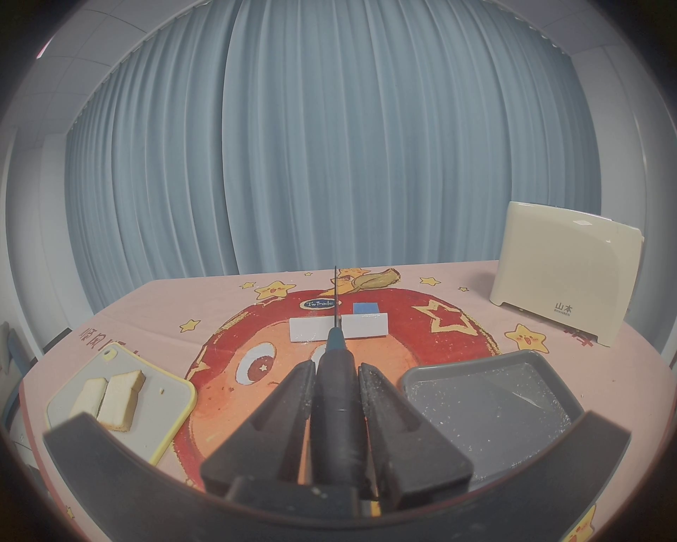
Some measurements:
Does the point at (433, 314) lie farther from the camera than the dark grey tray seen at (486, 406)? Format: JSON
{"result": true}
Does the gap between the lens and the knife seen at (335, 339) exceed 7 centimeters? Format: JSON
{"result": true}
